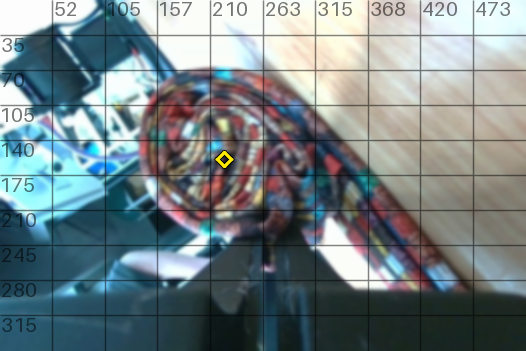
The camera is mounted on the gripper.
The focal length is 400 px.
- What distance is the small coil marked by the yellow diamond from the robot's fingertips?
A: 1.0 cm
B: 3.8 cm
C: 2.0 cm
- B
